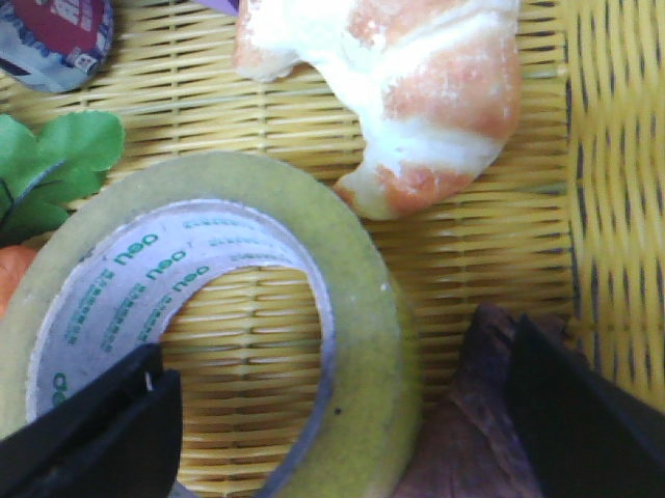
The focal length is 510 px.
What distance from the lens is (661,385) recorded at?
0.471 ft

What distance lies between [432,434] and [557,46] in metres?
0.140

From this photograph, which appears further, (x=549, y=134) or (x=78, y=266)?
(x=549, y=134)

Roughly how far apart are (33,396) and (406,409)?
0.094 meters

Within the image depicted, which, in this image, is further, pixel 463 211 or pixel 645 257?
pixel 463 211

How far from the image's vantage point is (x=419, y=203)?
15.9 centimetres

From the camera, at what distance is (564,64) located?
183 mm

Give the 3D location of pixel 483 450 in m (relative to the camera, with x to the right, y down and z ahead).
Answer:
(0.041, 0.057, 0.138)

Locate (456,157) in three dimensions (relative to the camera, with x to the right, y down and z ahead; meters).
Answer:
(0.038, -0.024, 0.153)

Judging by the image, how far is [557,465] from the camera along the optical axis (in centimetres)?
9.5

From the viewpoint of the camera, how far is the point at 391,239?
184mm

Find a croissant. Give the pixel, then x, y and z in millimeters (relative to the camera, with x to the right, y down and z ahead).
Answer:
(395,83), at (20, -46, 152)

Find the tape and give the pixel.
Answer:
(196,332)

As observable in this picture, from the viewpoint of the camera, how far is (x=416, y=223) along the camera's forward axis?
18.4 centimetres

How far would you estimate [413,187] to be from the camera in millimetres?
157

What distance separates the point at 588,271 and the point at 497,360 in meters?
0.048

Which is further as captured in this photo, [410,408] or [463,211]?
[463,211]

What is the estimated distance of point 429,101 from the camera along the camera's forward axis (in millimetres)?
148

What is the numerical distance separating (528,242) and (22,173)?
17.5 cm
